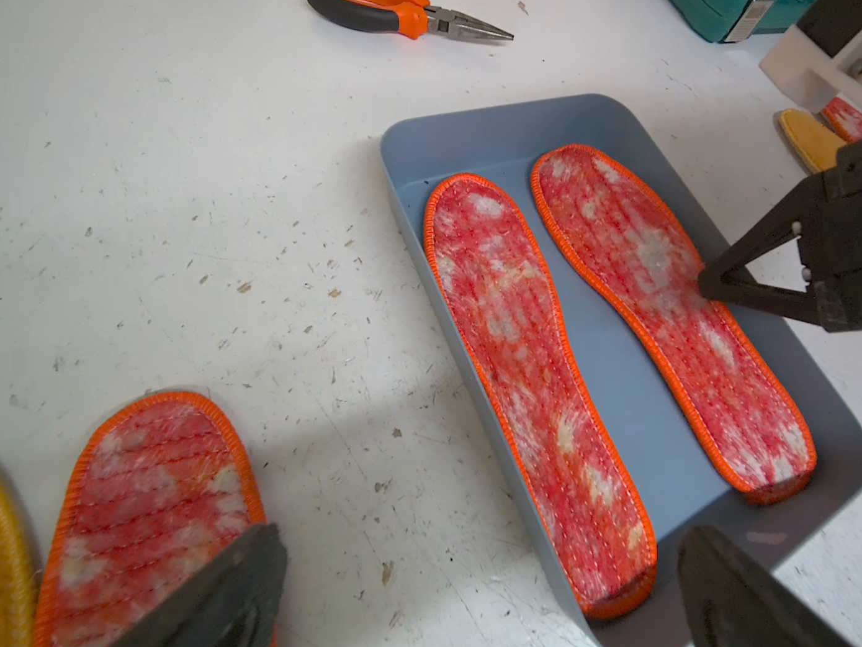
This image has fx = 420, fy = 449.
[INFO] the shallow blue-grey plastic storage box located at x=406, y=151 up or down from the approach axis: Up
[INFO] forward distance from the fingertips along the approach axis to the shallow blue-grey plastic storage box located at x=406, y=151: 206 mm
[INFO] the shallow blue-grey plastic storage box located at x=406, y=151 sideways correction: Left 48 mm
